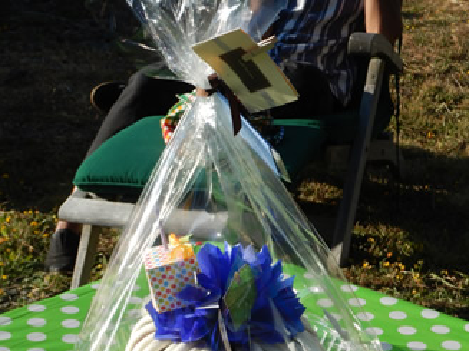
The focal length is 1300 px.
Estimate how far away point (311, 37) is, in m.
2.741
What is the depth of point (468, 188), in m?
2.944
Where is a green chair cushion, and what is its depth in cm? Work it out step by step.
Position in the image: (148, 148)
Endpoints: (79, 168), (326, 136)
Size in the image = √((326 − 79)² + (168 − 136)²) = 249 px
True size ≈ 44.5 cm
Distance from the camera = focal length × true size / size in the image = 1300 × 44.5 / 249 = 232.3 cm
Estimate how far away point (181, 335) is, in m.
1.590
